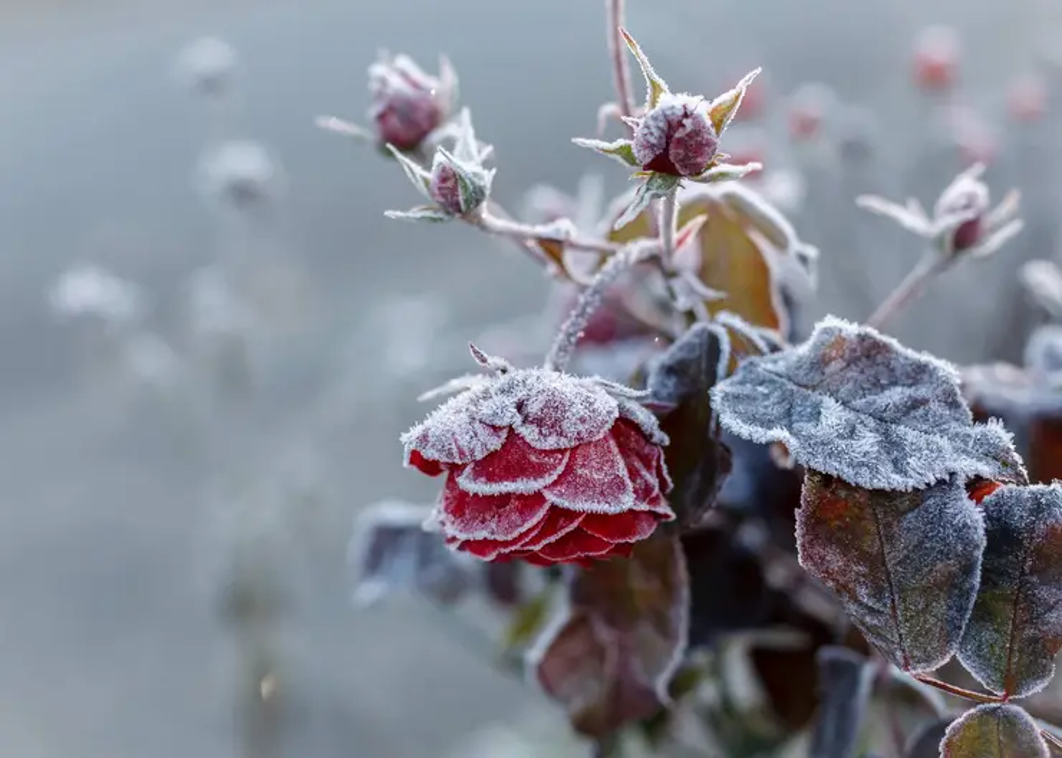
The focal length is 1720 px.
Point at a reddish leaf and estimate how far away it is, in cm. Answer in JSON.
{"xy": [896, 563], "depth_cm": 31.0}
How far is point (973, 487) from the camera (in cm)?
31.7
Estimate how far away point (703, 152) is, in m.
0.310
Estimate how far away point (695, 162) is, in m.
0.310
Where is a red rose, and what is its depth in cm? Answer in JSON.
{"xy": [543, 470], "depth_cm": 31.7}
